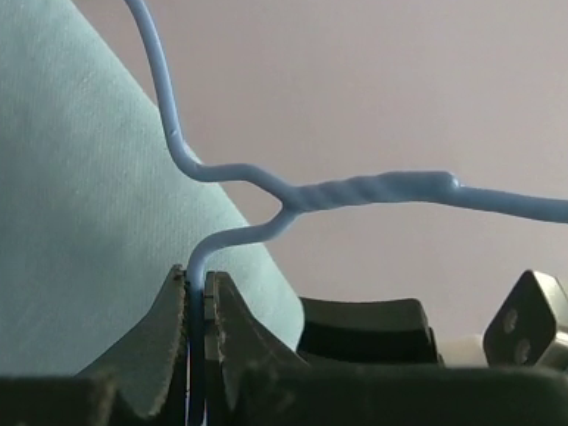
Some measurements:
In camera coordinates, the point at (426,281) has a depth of 84 centimeters.
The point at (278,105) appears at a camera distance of 89 centimeters.
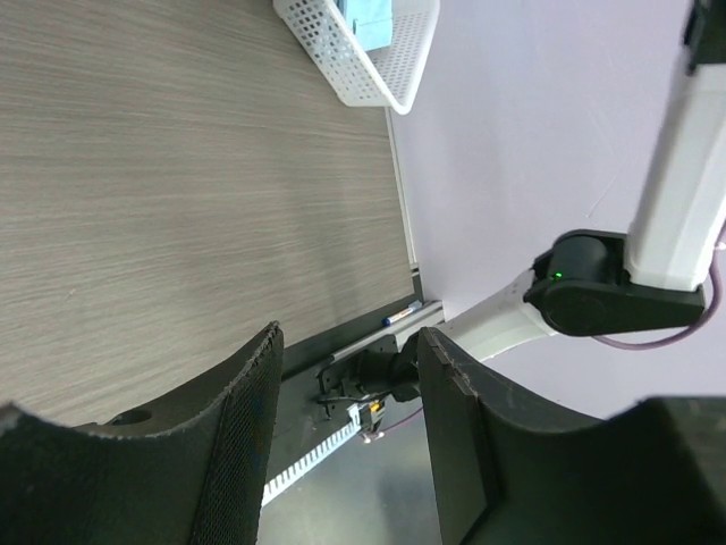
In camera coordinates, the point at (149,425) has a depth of 7 centimeters.
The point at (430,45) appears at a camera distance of 79 centimeters.
